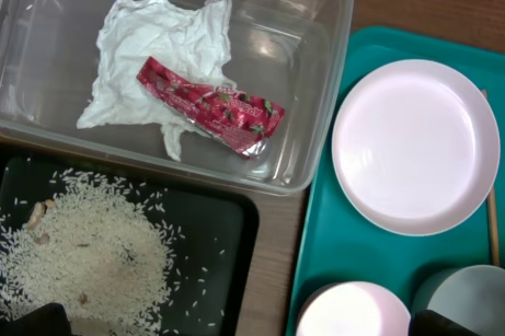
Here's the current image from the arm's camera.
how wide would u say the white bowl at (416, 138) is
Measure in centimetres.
About 18.4 cm
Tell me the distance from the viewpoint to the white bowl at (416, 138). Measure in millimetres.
About 391 mm
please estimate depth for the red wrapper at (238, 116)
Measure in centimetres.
About 33.9 cm
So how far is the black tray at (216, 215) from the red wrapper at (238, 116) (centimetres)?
About 10.5 cm
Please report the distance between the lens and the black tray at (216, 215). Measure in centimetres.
About 37.5 cm
